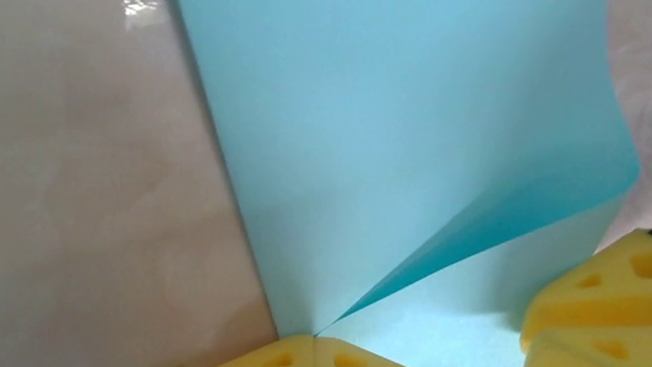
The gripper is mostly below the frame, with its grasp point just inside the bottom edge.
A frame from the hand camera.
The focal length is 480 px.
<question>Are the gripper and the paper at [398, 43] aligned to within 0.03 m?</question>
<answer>no</answer>
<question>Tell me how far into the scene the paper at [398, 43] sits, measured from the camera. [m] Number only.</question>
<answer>0.08</answer>
